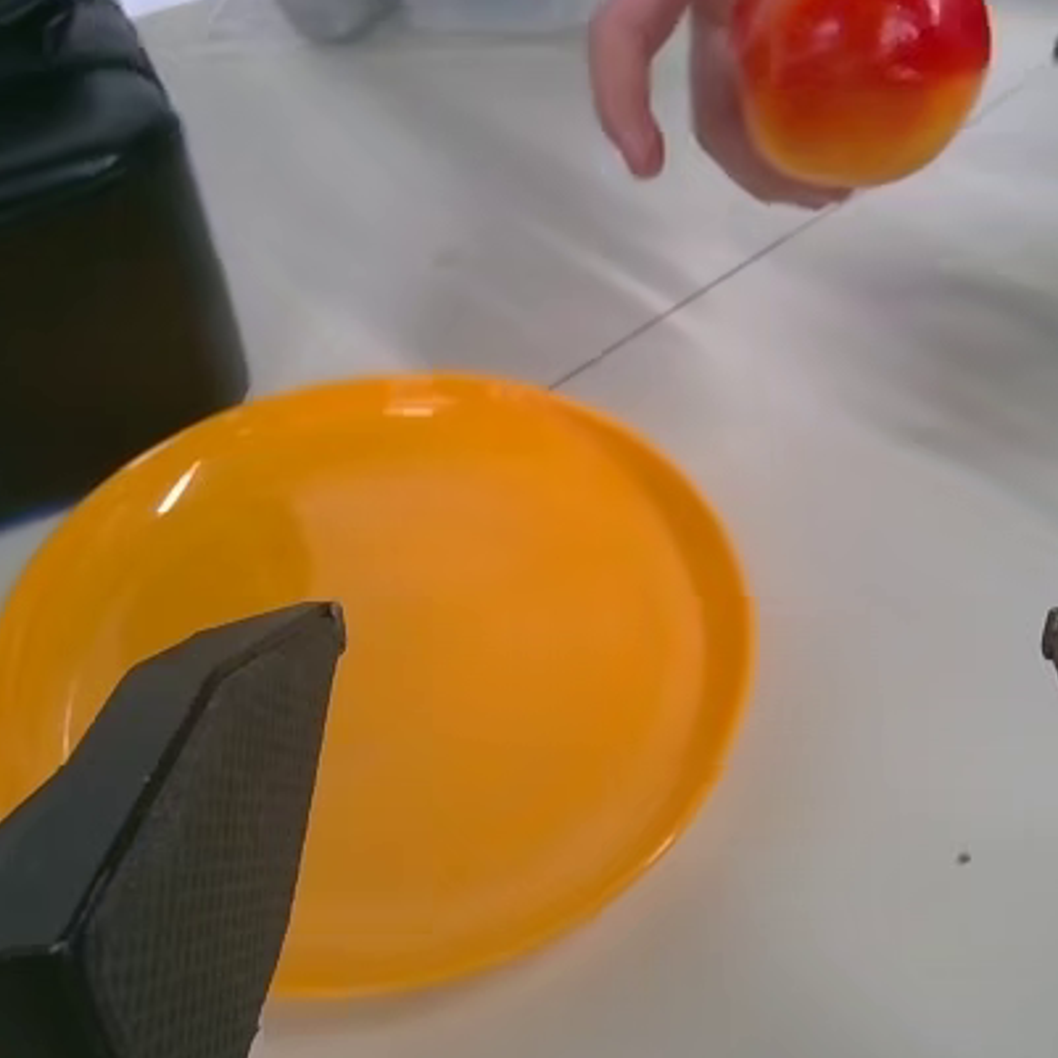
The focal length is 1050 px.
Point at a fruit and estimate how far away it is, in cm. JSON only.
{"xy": [861, 14], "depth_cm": 24.7}
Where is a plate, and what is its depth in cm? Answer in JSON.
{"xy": [539, 692], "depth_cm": 28.0}
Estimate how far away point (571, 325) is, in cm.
39.7
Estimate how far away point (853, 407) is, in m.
0.364
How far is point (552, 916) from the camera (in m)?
0.229
